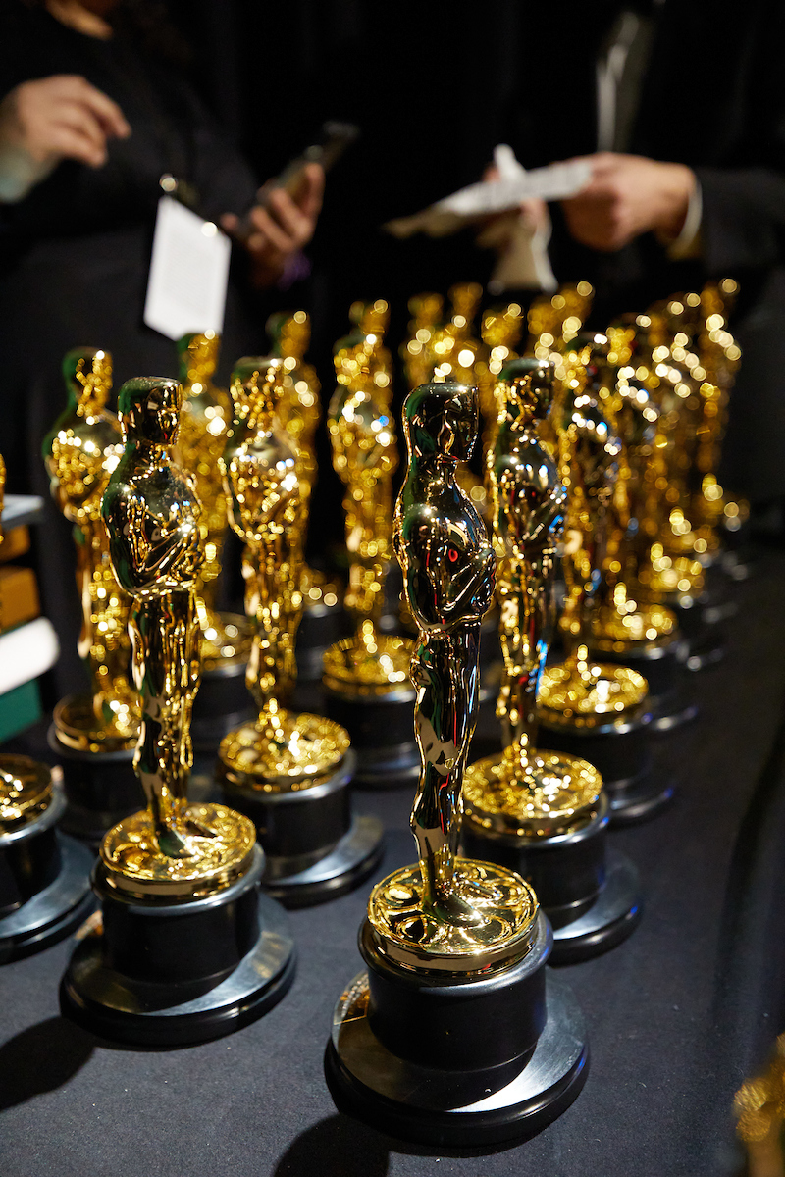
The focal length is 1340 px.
what is distance of the white paper card seen at (495, 198) to the camera
(A) 68.5 centimeters
(B) 124.5 centimeters
(B)
For a two-finger grasp, how wide is the black round base seen at (436, 1089)?
(A) 27.3 centimeters
(B) 12.6 centimeters
(C) 128.1 centimeters
(D) 59.1 centimeters
(B)
How far is the white paper card seen at (495, 198) located from the gold oscar statuette seen at (444, 711)?
(A) 37.4 centimeters
(B) 19.3 centimeters
(C) 72.4 centimeters
(C)
Work out how far the black round base seen at (436, 1089) is from the camera's viewpoint.
(A) 38.8 centimeters
(B) 65.5 centimeters
(C) 110.8 centimeters
(B)
